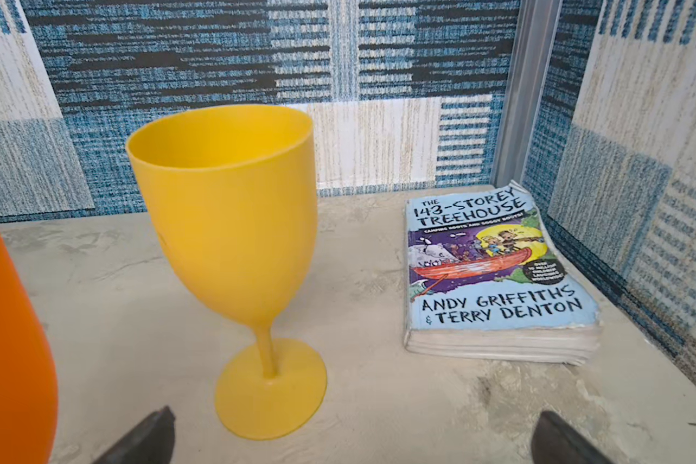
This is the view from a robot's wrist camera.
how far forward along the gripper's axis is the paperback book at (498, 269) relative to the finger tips About 0.197 m
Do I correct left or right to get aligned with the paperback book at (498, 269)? Right
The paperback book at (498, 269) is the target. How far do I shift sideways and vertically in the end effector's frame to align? 0.119 m right; 0.075 m down
